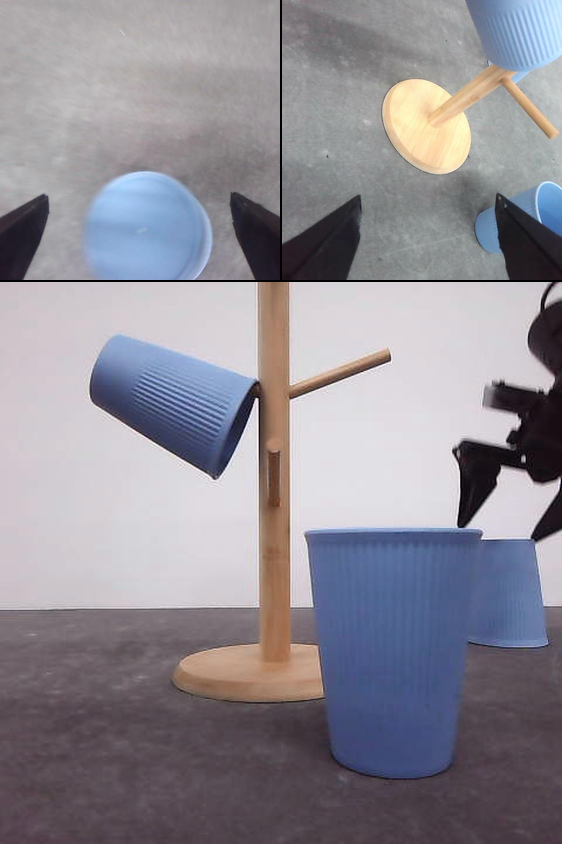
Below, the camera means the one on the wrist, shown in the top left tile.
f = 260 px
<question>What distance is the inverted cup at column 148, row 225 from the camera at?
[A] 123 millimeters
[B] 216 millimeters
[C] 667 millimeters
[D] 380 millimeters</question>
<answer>A</answer>
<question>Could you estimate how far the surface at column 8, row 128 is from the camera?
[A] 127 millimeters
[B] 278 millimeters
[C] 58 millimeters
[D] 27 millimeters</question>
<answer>B</answer>
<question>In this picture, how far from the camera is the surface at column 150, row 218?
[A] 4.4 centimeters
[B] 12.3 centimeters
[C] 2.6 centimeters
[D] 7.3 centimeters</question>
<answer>B</answer>
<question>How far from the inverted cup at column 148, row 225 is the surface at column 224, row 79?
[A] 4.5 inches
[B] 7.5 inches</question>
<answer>B</answer>
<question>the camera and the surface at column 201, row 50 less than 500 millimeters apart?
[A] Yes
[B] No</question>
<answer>A</answer>
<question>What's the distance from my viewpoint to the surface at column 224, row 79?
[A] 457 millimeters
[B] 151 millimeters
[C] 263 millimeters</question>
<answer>C</answer>
